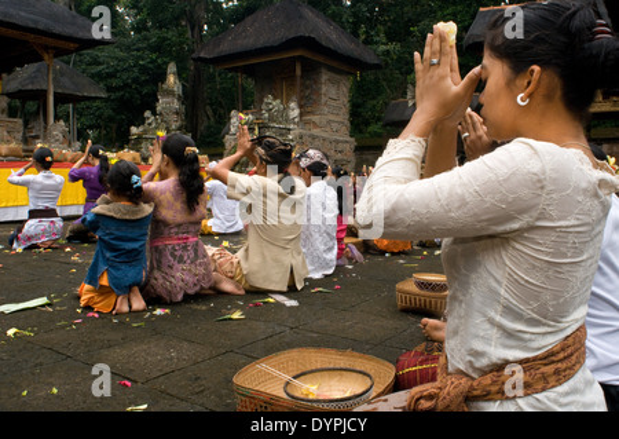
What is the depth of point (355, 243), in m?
8.008
